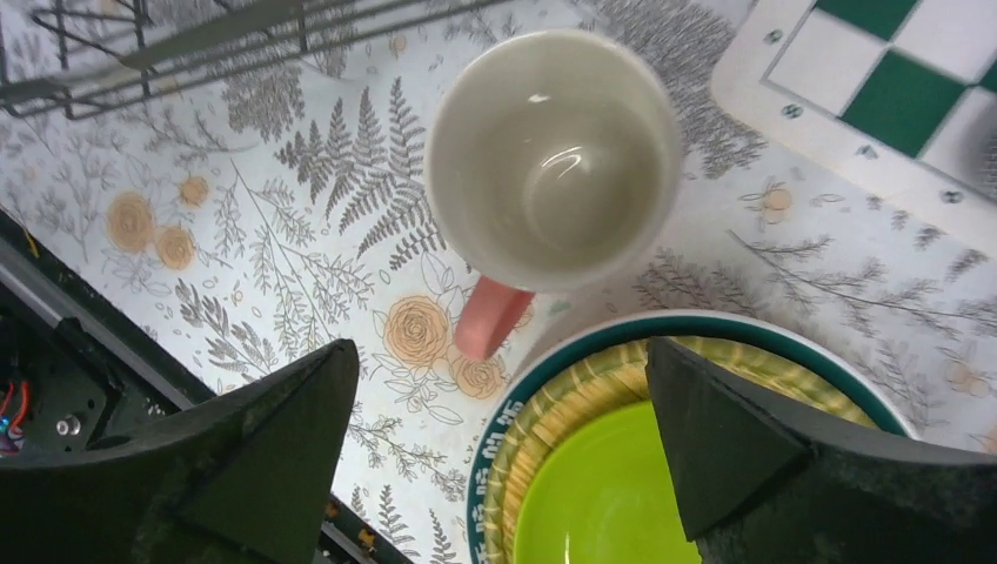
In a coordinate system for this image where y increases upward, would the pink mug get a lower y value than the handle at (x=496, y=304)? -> no
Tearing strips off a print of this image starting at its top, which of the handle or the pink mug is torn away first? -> the pink mug
